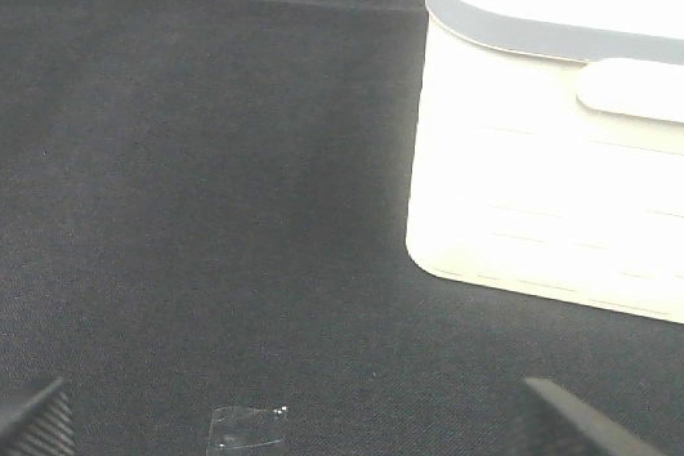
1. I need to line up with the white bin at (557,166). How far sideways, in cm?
Right by 14.7 centimetres
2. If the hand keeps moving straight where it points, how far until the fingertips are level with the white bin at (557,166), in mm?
236 millimetres
